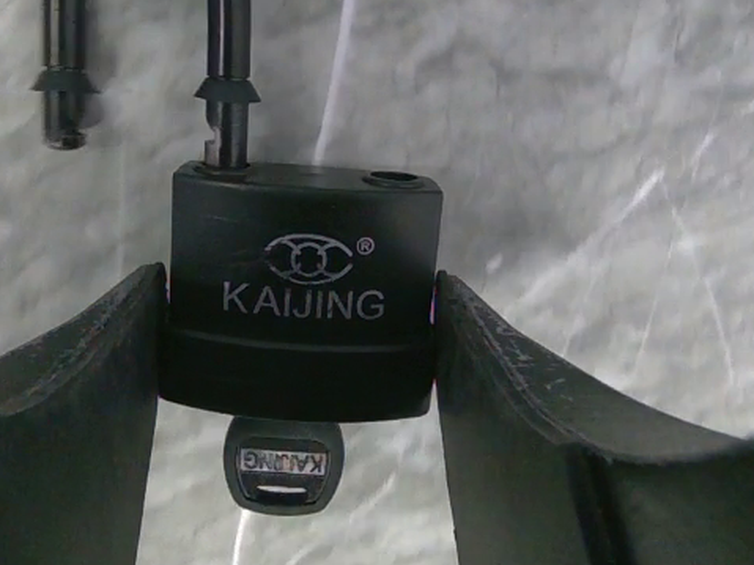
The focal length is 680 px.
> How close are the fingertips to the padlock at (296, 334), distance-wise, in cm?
2.2 centimeters
